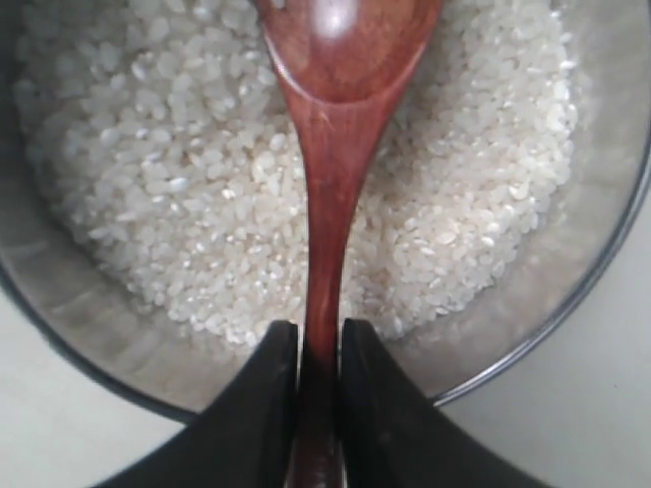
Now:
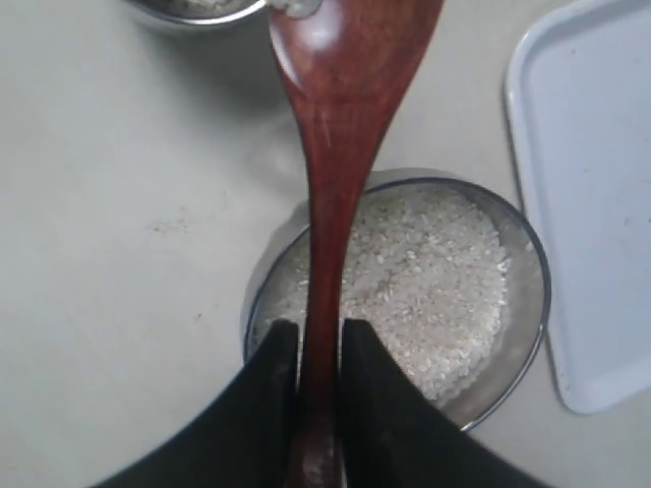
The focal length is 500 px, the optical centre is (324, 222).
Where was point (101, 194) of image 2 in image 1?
out of view
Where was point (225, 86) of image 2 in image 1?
out of view
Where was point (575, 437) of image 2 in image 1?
out of view
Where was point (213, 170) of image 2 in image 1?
out of view
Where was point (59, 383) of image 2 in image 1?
out of view
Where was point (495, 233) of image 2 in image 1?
out of view
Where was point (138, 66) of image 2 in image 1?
out of view
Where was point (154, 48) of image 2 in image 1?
out of view
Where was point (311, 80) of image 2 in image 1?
moved
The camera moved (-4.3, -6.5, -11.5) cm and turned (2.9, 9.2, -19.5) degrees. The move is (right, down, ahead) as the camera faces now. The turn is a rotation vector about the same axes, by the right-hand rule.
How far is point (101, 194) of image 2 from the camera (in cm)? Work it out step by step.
Same point in image 1: out of view, so can't triangulate
Estimated depth ≈ 23.4 cm
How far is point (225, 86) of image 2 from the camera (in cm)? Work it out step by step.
Same point in image 1: out of view, so can't triangulate
Estimated depth ≈ 23.1 cm
